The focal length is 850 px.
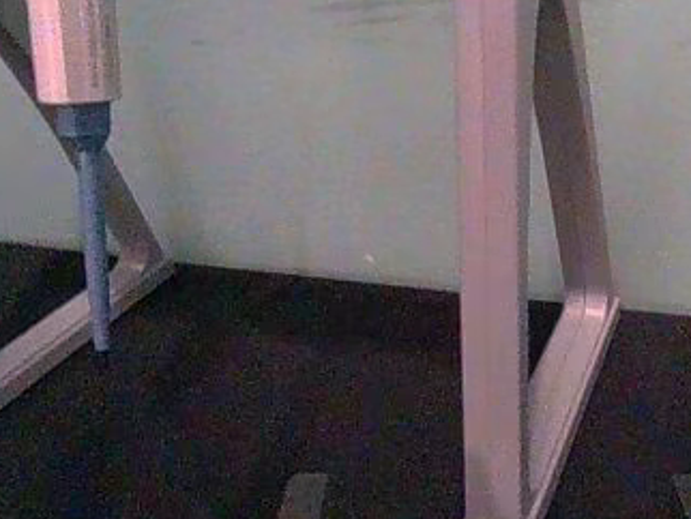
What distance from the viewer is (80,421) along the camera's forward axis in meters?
0.43

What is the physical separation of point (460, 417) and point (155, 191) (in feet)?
0.87

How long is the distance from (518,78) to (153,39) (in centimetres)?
29.5

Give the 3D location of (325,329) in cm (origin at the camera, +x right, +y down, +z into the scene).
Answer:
(-1.0, 3.7, 45.9)

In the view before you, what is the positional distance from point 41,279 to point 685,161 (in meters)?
0.41

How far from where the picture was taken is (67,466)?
1.306ft

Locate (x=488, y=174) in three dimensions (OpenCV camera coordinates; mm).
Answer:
(45, -27, 265)

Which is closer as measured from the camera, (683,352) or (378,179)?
(683,352)

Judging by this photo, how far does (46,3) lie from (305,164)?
0.20 metres

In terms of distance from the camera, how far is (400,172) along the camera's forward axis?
1.511 ft

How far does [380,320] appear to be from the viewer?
458 millimetres

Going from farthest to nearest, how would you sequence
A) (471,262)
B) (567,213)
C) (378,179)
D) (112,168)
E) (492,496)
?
(112,168) → (378,179) → (567,213) → (492,496) → (471,262)

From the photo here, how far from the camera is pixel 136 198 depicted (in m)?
0.56

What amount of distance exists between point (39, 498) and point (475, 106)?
0.841ft

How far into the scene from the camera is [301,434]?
1.269 ft

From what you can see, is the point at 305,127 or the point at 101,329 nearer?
the point at 101,329

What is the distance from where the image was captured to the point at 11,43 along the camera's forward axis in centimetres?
43.5

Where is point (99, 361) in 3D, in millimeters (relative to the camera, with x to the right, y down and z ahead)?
(-128, 54, 470)

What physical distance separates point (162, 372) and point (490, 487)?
0.696 ft

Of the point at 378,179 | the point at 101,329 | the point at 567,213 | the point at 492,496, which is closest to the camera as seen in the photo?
the point at 492,496

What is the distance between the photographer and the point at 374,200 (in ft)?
1.56

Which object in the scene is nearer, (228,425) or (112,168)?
(228,425)

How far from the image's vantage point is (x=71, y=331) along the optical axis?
1.589 feet
